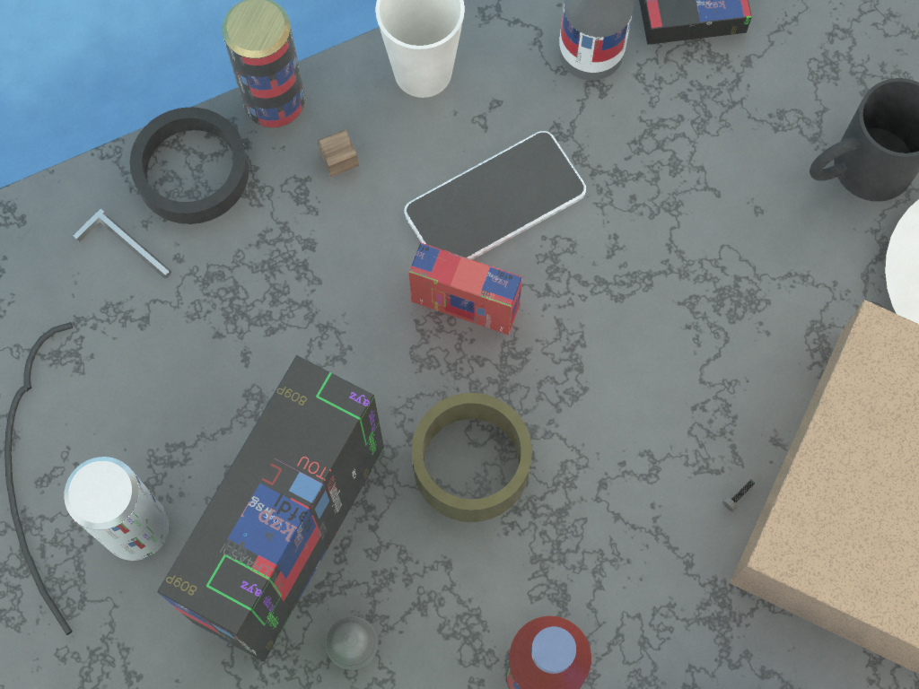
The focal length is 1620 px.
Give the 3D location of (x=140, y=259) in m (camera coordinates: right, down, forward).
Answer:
(-0.265, -0.070, 1.343)

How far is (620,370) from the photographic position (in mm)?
1314

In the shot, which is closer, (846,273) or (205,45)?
(846,273)

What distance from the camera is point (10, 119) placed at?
1.567 m

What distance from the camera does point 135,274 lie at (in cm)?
134.0

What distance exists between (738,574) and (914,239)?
328 mm

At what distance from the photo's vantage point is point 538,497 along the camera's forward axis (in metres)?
1.283

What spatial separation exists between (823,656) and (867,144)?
40.2 centimetres

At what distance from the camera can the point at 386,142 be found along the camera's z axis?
1375 mm

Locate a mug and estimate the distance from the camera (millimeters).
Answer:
(865, 156), 1298 millimeters

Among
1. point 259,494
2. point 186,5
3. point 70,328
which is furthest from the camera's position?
point 186,5

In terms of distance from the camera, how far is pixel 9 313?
1.329m

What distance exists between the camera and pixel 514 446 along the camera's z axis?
1.295 meters

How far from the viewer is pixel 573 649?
1.093 metres

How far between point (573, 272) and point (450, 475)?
20.0cm

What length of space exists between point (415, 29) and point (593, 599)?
1.642 ft

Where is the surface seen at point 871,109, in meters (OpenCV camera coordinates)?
(0.340, -0.194, 1.334)

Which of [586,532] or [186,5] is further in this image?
[186,5]
